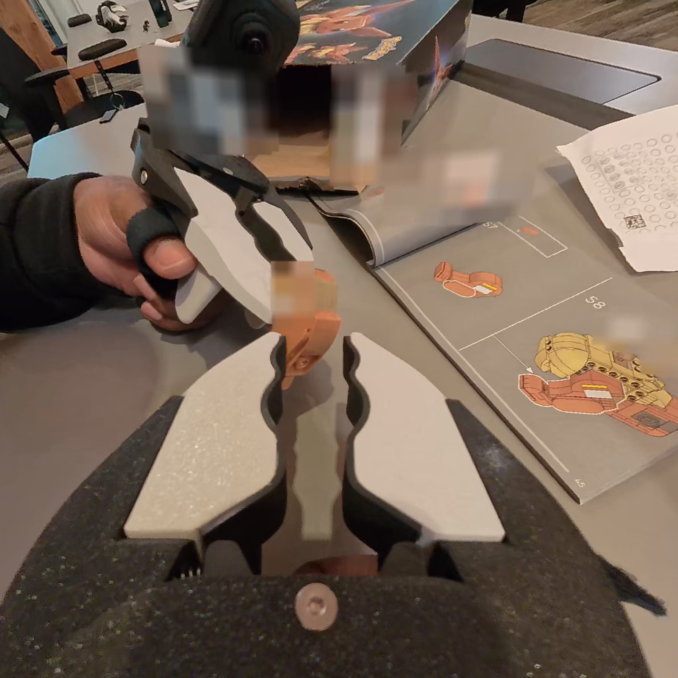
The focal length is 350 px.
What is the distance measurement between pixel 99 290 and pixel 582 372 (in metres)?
0.33

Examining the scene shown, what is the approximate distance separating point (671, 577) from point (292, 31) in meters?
0.30

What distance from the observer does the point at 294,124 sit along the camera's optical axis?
0.47m

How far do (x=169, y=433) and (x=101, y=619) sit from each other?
3.9 centimetres

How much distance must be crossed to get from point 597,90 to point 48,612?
0.57m

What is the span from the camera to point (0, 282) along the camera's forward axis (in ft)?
0.81

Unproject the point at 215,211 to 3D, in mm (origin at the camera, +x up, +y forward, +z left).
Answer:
(59, 167, 59)

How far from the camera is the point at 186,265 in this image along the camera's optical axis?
16.5 centimetres

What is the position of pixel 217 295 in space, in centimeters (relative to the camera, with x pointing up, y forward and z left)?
(2.7, 22.5, 8.0)

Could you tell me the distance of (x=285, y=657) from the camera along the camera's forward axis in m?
0.04

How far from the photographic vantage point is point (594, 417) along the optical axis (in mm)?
186

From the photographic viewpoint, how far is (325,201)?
34.7cm

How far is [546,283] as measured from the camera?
0.814ft

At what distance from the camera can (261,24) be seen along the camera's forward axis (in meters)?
0.18

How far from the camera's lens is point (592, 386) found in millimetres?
197

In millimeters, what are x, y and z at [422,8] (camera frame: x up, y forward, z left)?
(368, 434, -89)

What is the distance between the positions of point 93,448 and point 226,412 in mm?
180
